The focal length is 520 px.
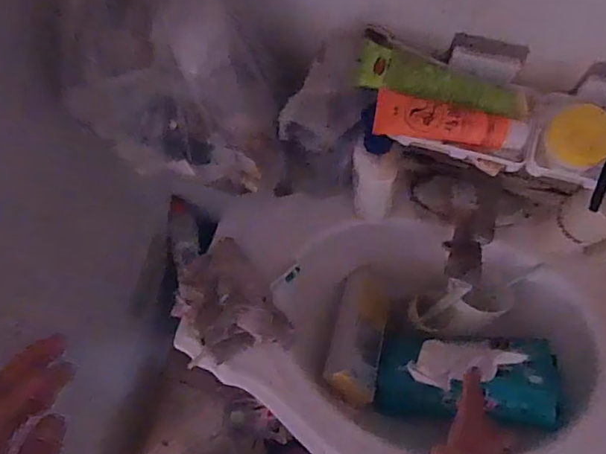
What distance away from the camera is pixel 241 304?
2.018 ft

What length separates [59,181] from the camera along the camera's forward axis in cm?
74.3

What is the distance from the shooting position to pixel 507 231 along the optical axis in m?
0.694

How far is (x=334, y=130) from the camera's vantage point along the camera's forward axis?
1.736 feet

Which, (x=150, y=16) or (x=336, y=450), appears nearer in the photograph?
(x=150, y=16)

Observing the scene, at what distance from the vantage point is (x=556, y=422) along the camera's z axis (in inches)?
24.12

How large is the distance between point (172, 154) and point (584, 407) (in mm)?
553

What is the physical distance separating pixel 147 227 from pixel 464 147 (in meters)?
0.715

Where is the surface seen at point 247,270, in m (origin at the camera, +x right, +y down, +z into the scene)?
(-0.068, 0.054, 0.651)

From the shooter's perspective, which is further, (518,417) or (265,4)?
(518,417)

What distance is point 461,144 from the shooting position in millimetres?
501

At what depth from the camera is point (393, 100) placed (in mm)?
491

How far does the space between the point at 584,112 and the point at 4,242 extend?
0.668 m

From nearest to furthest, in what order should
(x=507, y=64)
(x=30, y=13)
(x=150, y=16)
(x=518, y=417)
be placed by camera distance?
(x=150, y=16) → (x=507, y=64) → (x=30, y=13) → (x=518, y=417)

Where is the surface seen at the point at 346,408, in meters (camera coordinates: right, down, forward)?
(0.053, 0.224, 0.645)

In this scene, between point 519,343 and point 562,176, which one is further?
point 519,343

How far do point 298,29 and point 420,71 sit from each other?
123mm

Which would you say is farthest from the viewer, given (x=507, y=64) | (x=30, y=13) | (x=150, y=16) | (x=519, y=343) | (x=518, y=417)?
(x=519, y=343)

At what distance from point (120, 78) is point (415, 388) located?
19.74 inches

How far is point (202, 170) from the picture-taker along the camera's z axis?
22.19 inches

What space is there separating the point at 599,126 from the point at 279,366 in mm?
427

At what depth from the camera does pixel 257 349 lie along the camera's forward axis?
63.7cm

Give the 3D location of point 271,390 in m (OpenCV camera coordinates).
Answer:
(-0.038, 0.199, 0.639)
